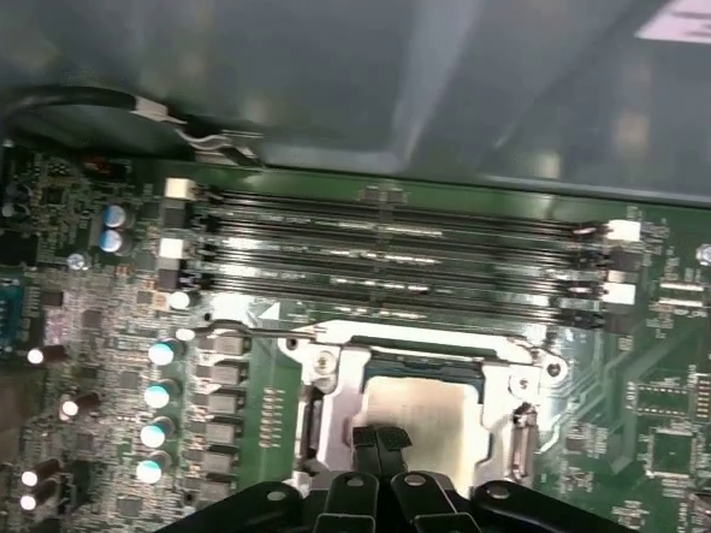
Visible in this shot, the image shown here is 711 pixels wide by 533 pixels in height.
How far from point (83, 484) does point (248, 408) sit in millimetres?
67

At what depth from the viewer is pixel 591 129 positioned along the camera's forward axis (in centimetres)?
11.4

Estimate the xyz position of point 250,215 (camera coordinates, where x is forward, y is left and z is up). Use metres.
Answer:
(0.173, 0.038, 0.018)

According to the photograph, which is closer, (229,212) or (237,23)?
(237,23)

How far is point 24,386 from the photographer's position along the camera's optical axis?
0.536 feet

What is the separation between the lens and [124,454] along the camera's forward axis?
17.2 centimetres

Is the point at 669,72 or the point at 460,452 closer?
the point at 669,72

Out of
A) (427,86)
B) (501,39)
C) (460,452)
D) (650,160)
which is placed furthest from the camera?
(460,452)

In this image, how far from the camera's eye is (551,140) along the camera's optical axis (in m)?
0.125

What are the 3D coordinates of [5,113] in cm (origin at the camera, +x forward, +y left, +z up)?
(11.5, 8.7, 3.8)

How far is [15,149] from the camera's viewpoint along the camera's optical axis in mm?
175

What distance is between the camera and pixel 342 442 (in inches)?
6.53

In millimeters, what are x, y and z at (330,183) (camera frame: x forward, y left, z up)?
(174, 9, 30)

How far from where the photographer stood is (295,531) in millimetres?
101

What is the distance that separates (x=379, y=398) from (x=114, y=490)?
0.104m

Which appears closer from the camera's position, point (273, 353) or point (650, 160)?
point (650, 160)

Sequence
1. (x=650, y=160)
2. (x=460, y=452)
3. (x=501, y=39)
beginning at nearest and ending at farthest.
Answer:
(x=501, y=39) < (x=650, y=160) < (x=460, y=452)

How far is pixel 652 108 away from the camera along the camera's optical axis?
0.323ft

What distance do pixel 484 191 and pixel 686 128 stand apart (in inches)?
2.81

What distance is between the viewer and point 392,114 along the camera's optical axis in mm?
124

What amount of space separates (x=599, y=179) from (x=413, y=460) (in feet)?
0.374

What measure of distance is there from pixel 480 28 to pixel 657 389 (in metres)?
0.155

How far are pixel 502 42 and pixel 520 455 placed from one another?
139 mm
